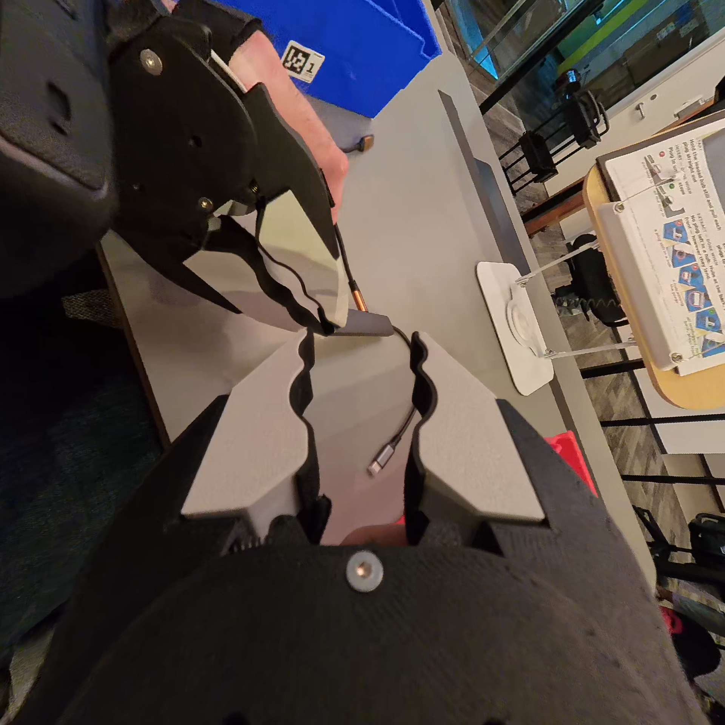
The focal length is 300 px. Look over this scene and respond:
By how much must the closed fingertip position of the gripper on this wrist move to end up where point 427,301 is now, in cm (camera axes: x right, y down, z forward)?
(8.1, -6.1, 23.0)

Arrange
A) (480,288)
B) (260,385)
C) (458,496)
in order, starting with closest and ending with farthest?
(458,496) → (260,385) → (480,288)

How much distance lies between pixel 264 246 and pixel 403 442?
0.726 ft

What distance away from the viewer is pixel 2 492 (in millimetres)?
169

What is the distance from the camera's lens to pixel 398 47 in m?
0.309

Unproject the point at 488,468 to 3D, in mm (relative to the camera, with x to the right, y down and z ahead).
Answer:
(29, 25, 71)

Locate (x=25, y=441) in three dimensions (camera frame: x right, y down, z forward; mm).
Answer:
(-201, 47, 181)

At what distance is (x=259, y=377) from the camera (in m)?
0.100

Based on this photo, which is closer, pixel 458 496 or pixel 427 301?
pixel 458 496

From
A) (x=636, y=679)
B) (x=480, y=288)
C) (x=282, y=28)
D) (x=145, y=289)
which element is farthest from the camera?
(x=480, y=288)

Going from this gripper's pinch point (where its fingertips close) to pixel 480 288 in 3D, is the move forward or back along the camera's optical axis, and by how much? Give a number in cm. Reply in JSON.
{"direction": "forward", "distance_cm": 32.8}

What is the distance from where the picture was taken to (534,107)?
13.105 ft

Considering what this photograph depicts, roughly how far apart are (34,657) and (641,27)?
6.168 meters

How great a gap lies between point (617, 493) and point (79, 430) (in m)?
0.864

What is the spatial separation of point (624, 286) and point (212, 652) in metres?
0.501

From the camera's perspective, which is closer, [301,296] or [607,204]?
[301,296]

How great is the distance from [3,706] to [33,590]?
0.300m

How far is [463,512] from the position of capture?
0.064 metres

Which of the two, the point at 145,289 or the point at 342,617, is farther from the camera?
the point at 145,289

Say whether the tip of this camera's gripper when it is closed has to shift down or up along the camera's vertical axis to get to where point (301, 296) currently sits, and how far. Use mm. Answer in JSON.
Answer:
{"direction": "up", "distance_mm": 44}

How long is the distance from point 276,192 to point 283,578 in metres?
0.137

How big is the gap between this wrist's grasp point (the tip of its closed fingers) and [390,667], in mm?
125

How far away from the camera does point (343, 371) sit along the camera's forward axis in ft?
0.905

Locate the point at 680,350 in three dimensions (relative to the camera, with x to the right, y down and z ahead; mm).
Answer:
(382, -14, 366)

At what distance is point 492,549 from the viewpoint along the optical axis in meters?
0.059

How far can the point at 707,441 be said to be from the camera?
3510 mm

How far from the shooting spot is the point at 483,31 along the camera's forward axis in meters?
3.217
